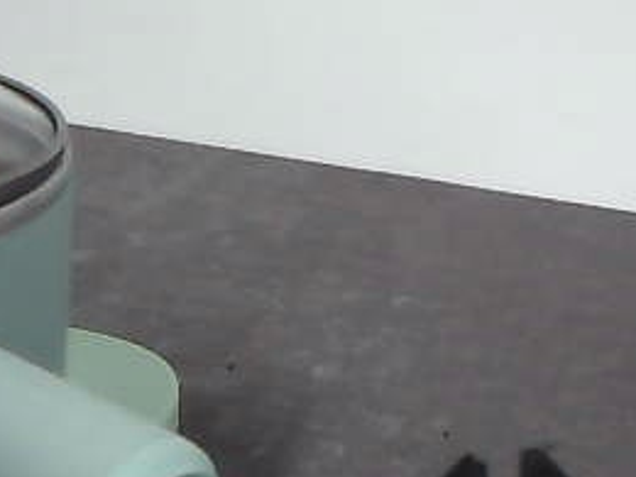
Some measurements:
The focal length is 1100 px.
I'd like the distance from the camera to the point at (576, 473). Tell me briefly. Around 43.4cm.
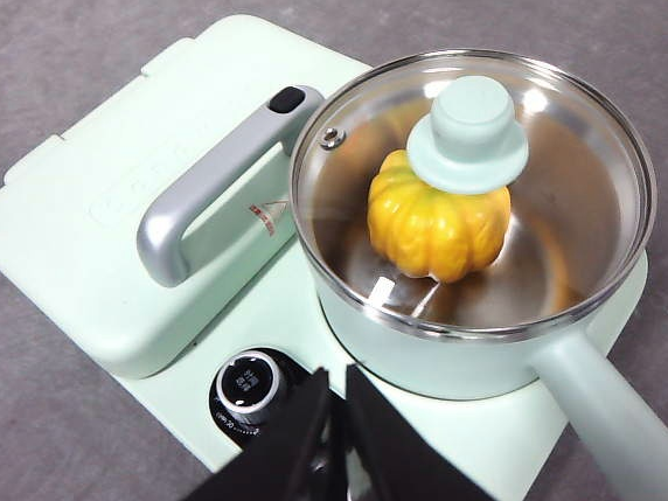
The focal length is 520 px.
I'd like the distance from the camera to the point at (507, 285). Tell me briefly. Around 29.2cm.
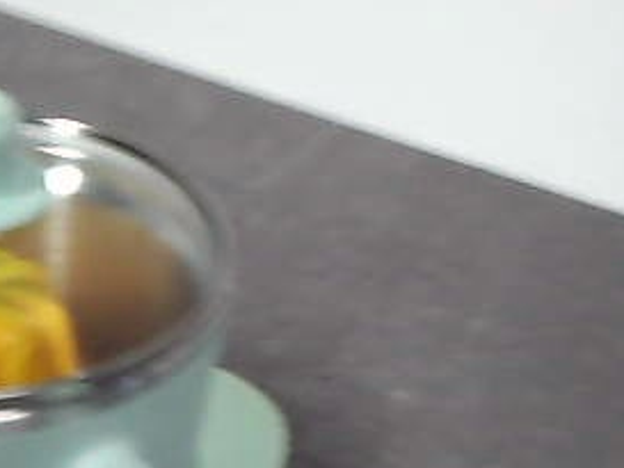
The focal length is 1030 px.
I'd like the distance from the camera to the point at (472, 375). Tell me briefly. Around 53.3cm.
